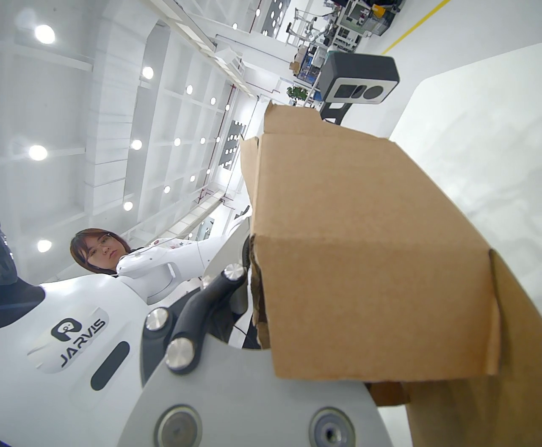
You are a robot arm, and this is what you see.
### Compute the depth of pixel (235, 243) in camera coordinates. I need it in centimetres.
10.4 centimetres

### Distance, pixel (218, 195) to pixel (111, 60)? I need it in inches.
171.8 inches

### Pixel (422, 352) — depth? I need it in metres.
0.051 metres

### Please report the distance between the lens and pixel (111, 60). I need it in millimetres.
3048 millimetres

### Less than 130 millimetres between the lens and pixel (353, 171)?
yes

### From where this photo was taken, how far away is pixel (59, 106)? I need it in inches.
111.6 inches

